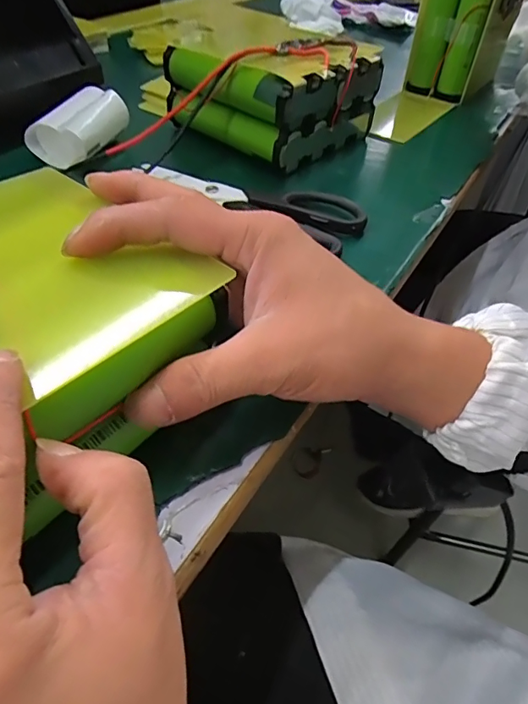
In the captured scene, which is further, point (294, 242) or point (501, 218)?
point (501, 218)

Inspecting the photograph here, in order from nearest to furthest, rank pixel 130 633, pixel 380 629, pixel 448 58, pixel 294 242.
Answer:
pixel 130 633
pixel 294 242
pixel 380 629
pixel 448 58

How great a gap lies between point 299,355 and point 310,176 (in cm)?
28.6

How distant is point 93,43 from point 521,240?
1.908 ft

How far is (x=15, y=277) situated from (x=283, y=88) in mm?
259

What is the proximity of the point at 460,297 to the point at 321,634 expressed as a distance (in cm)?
43.6

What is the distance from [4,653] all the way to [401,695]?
0.285 metres

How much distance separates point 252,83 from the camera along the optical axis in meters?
0.366

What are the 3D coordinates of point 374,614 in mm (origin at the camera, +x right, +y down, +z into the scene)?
(77, 184, 335)

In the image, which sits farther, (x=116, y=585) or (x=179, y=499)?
(x=179, y=499)

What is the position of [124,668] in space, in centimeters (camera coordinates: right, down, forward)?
(-3.2, 7.2, 11.0)

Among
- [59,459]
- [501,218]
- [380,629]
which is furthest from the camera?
[501,218]

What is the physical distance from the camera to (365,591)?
362 mm

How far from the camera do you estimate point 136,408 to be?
18.3cm

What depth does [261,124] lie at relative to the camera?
38.6 centimetres

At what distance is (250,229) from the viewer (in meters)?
0.190

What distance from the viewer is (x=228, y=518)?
0.661 ft

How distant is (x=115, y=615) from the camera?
11.7cm

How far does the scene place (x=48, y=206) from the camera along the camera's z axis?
223 mm

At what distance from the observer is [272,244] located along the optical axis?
19.0cm

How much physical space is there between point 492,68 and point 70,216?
2.381ft

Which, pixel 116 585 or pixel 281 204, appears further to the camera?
pixel 281 204

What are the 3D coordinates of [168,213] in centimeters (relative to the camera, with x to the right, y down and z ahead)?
(-3.7, -5.3, 18.5)
